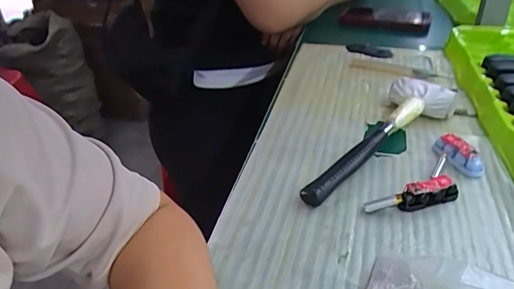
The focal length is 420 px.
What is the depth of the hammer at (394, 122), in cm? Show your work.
Edges: (299, 197), (450, 90)
Physical size parallel to the image plane ≈ 20.1 cm
Apparent size = √((450 - 299)² + (197 - 90)²) = 185 px
Distance = focal length × physical size / apparent size = 420 × 20.1 / 185 = 45.6 cm
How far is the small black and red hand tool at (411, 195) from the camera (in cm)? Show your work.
Edges: (363, 210), (457, 185)
Physical size parallel to the image plane ≈ 8.9 cm
Apparent size = √((457 - 363)² + (210 - 185)²) = 97 px
Distance = focal length × physical size / apparent size = 420 × 8.9 / 97 = 38.5 cm
